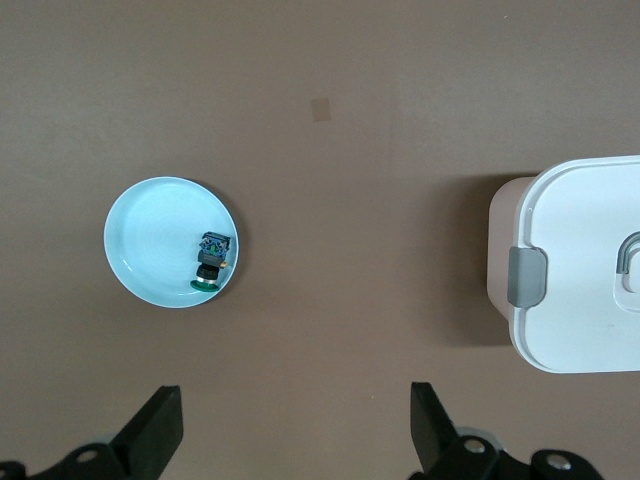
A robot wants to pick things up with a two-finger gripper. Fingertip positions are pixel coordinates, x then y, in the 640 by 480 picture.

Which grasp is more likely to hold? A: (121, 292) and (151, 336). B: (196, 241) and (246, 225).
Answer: B

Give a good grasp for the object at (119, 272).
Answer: [[189, 249], [253, 259]]

